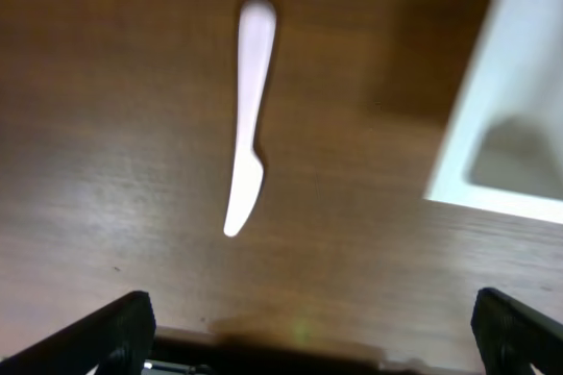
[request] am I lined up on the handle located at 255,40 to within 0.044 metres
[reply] nope
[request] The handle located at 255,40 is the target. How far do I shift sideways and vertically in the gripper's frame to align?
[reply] 0.038 metres to the left; 0.062 metres up
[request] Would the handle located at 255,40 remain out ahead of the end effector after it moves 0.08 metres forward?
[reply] yep
